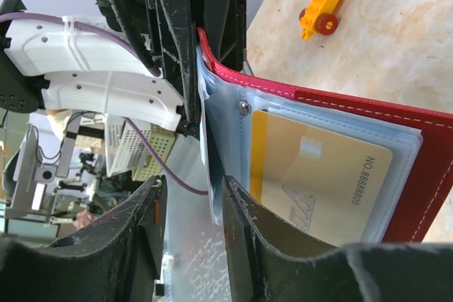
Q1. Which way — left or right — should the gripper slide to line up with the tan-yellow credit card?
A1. right

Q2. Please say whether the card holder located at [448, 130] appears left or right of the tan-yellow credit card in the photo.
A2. right

